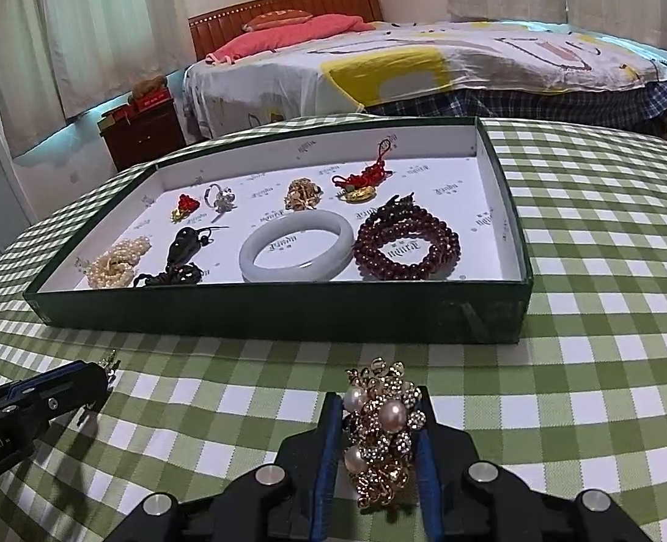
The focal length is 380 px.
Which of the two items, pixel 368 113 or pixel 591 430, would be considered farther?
pixel 368 113

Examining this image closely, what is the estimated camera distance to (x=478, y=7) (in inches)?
60.49

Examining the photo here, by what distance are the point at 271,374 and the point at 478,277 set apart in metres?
0.110

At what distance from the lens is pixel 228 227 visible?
0.274 metres

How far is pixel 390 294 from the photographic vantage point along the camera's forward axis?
13.6cm

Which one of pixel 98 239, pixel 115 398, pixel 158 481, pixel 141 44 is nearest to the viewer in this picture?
pixel 158 481

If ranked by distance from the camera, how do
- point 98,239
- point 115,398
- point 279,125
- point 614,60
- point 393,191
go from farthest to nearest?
point 614,60 → point 279,125 → point 98,239 → point 393,191 → point 115,398

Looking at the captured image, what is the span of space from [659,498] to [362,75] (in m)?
0.587

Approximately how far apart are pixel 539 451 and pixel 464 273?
9.9 cm

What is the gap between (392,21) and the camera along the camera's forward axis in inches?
91.85

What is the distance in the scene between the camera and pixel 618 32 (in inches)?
37.47

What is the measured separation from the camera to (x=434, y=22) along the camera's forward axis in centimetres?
195.8

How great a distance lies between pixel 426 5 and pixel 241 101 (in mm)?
1899

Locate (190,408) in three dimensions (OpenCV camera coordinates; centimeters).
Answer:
(-6.6, 6.0, 15.2)

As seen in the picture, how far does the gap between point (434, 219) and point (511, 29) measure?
150.6 cm

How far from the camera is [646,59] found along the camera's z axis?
0.843 m

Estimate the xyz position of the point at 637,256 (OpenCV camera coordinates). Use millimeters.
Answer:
(177, -14, 167)

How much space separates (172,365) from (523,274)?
169mm

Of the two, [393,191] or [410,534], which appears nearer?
[410,534]

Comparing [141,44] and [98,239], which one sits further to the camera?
[141,44]

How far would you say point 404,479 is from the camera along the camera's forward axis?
9.7cm

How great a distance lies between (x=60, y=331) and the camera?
228 millimetres

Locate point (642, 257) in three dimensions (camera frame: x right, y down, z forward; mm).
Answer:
(180, -14, 165)
